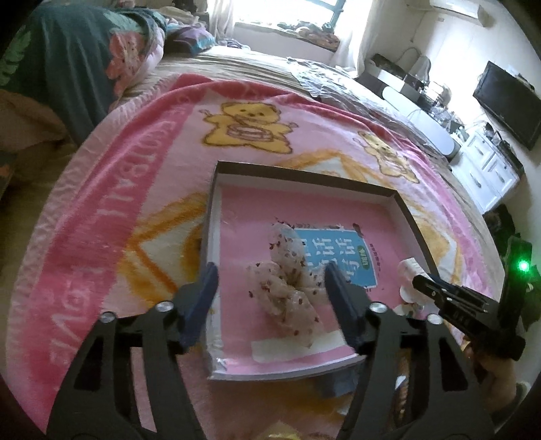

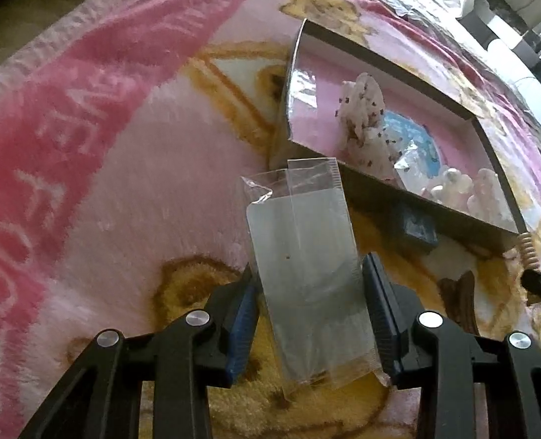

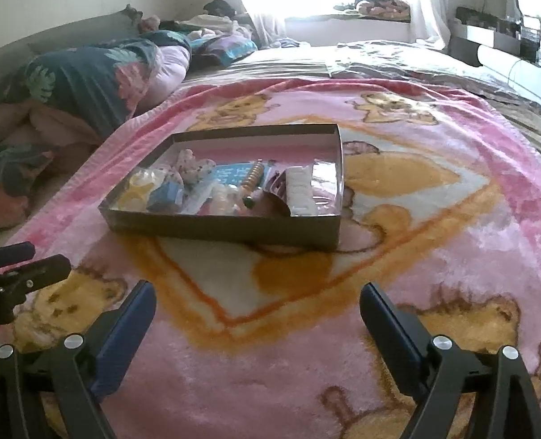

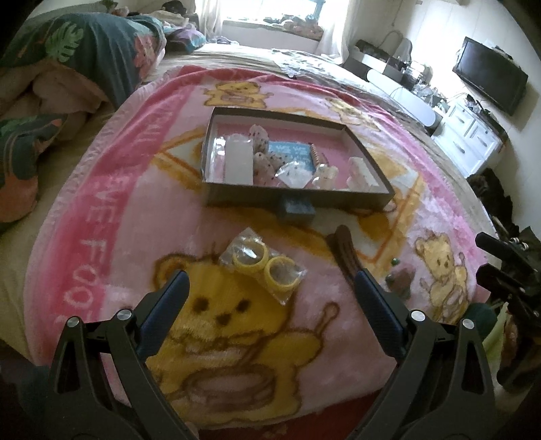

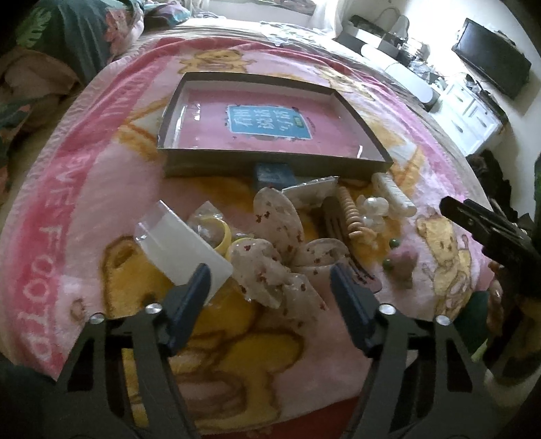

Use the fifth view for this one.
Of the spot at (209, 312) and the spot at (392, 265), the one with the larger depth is the spot at (392, 265).
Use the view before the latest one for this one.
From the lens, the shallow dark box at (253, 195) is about 25.3 cm away.
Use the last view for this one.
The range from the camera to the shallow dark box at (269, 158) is 20.6 cm.
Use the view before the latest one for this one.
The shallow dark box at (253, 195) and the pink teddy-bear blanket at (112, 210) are 19.5 cm apart.
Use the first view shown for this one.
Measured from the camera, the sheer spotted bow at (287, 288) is 17.2 cm away.
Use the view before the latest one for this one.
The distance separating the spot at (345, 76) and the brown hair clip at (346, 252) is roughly 142.5 cm.
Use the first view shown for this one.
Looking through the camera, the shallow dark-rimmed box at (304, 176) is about 27.7 cm away.
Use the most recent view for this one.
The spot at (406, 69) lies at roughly 123.7 cm from the camera.
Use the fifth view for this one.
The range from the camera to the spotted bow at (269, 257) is 13.4 cm.
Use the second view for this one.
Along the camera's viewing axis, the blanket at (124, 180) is 17.4 cm out.
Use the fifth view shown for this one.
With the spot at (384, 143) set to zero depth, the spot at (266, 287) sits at -23.8 cm.
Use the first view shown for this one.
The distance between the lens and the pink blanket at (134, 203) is 21.8 cm.
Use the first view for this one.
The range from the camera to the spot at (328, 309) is 19.5 cm.
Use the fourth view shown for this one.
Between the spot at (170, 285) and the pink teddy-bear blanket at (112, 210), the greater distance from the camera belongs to the pink teddy-bear blanket at (112, 210).
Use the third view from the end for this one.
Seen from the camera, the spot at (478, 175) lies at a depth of 31.6 cm.
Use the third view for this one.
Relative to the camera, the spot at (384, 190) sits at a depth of 32.4 cm.
